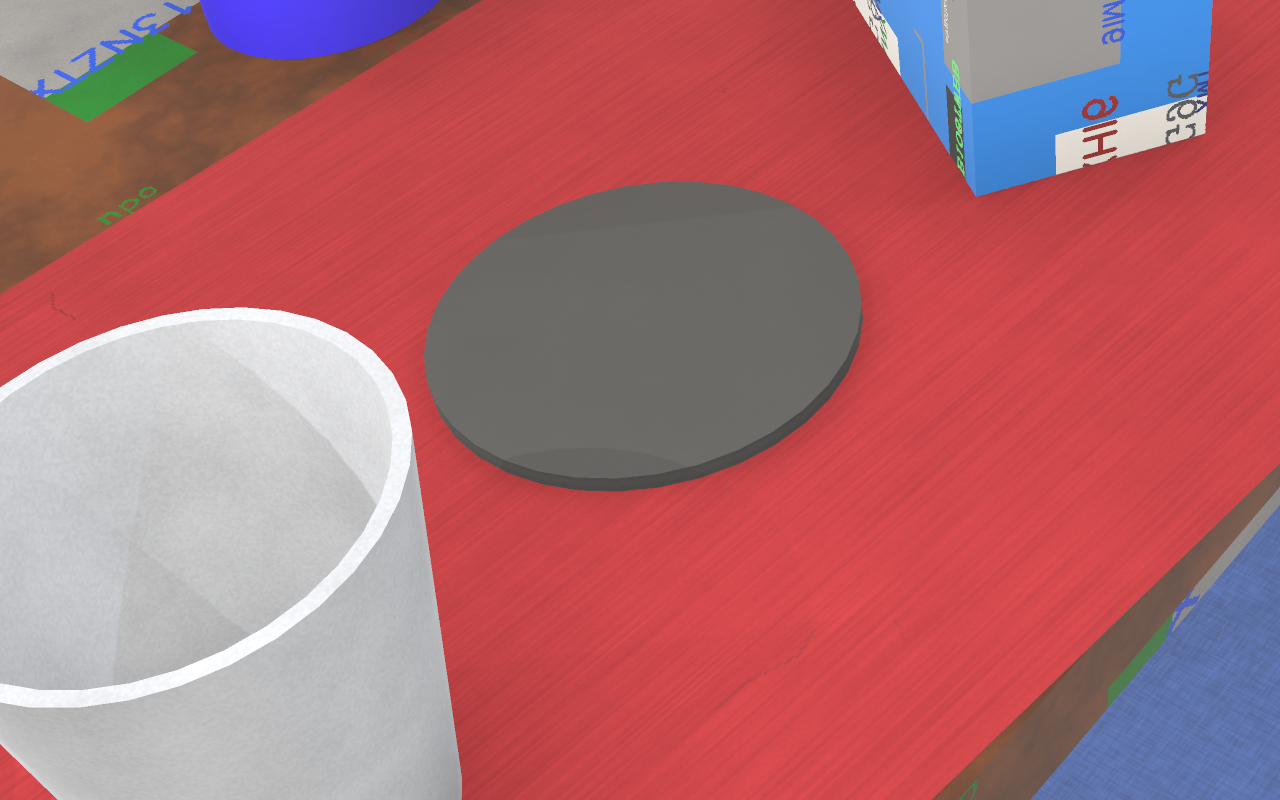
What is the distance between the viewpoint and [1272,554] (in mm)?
1399

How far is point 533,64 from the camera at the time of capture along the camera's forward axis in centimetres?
51.0

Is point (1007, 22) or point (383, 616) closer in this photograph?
point (383, 616)

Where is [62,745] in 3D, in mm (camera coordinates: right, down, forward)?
(-81, 49, 262)

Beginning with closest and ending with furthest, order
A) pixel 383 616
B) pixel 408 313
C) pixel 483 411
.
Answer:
1. pixel 383 616
2. pixel 483 411
3. pixel 408 313

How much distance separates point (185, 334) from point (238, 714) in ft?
0.250

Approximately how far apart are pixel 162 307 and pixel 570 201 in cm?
10.4

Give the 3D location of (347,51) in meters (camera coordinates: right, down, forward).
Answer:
(-0.083, -0.099, 0.531)

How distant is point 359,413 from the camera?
0.998 ft

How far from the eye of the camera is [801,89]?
0.481 metres

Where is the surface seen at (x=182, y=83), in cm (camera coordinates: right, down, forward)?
(-13.1, -9.1, 53.3)

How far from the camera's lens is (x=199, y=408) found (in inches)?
12.58

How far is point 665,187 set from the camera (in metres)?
0.453

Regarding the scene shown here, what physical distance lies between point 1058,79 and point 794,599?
0.466 ft

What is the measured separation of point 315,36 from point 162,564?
23.5 cm

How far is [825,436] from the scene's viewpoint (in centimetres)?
38.9

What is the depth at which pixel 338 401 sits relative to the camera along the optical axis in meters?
0.308

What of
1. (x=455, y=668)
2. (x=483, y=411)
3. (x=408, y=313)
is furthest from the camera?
(x=408, y=313)

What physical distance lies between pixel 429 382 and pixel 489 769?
4.13 inches

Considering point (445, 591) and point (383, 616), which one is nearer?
point (383, 616)

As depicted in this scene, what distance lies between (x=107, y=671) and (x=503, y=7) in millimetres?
266

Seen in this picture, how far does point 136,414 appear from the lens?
1.041ft
